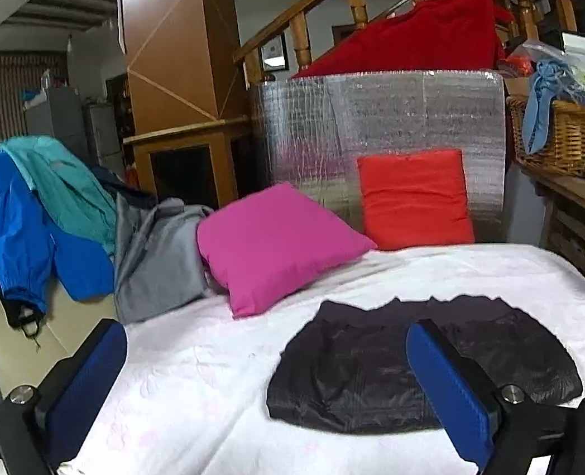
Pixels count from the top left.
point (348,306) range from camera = 28.3 inches.
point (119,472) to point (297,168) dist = 47.7 inches.
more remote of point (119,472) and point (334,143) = Point (334,143).
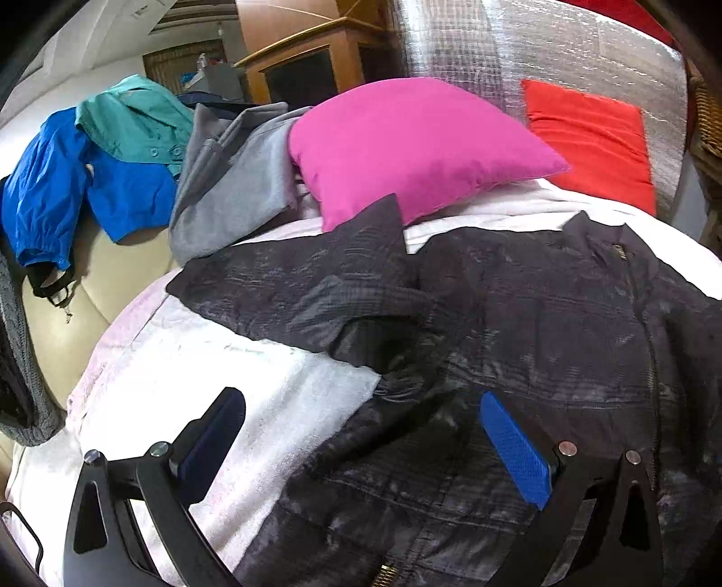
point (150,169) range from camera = 15.0 inches.
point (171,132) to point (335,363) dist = 23.8 inches.
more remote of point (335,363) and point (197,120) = Point (197,120).
